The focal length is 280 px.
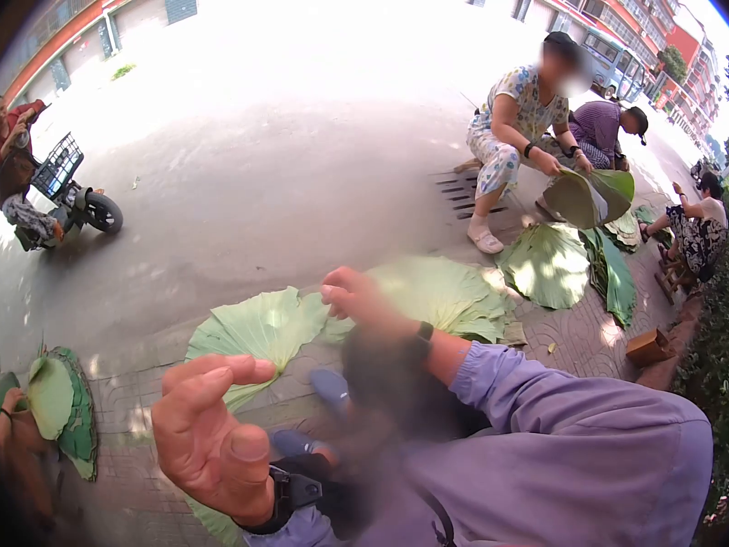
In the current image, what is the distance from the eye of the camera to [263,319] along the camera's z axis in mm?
946

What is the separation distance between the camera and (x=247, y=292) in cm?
104.9

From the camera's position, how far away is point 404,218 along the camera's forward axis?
129.5 cm

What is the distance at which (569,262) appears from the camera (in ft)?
3.644

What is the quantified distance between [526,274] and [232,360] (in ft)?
3.914

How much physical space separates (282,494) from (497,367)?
0.320 m

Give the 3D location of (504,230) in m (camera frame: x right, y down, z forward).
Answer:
(0.693, -0.214, 1.264)

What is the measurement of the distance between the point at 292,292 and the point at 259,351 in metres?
0.249

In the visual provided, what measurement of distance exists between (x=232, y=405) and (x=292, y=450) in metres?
0.245

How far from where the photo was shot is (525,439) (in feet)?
0.691

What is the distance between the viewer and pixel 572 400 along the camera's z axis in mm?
214

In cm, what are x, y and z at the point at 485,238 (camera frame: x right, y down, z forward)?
(51.9, -15.3, 112.7)

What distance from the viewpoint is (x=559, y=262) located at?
3.594ft

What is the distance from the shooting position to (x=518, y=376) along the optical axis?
0.329 meters

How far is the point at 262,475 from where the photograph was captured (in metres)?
0.113

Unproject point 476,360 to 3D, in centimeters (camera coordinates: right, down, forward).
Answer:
(16.0, 12.5, 36.6)
